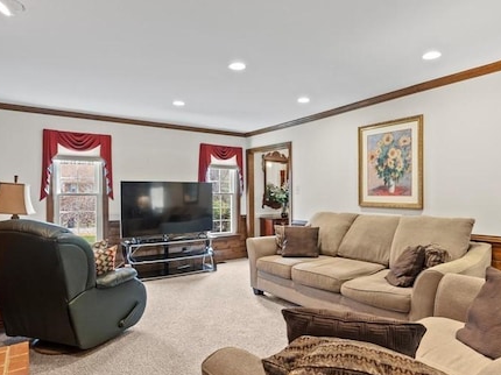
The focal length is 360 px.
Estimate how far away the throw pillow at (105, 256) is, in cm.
306.6
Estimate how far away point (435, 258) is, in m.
2.967
